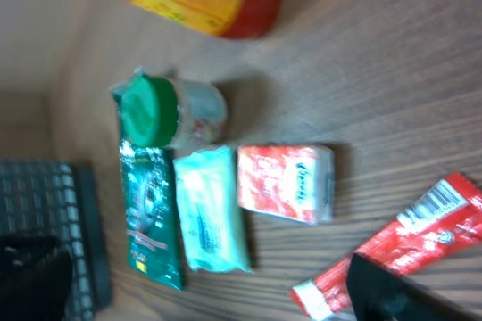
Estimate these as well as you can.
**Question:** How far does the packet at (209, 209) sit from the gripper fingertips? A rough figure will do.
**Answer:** 0.20m

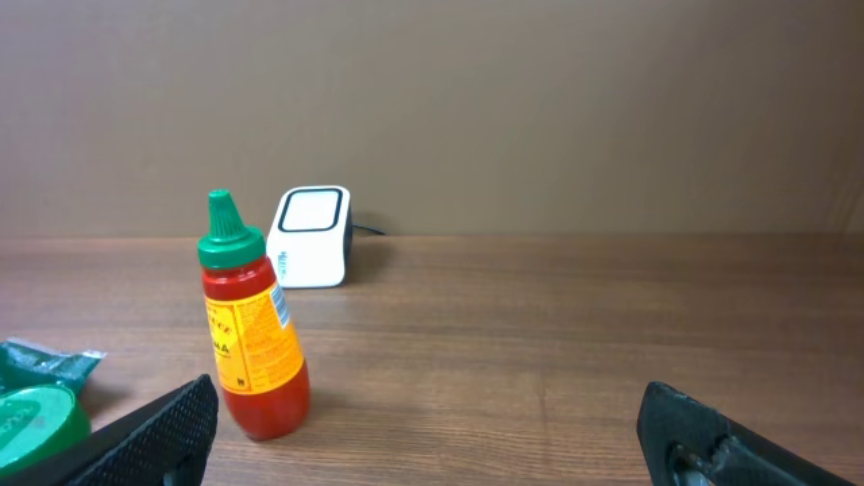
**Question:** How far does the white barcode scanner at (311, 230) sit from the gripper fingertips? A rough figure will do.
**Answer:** 0.44m

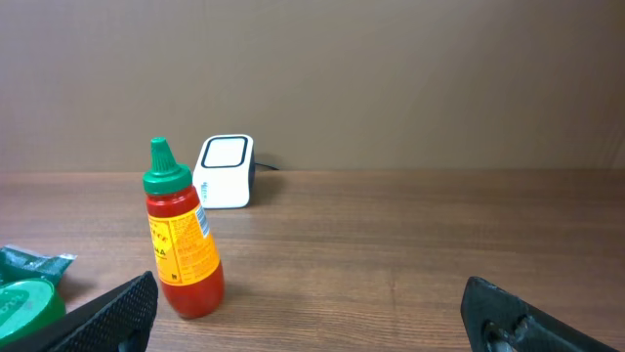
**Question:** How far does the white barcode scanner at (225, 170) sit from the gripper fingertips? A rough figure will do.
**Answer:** 0.44m

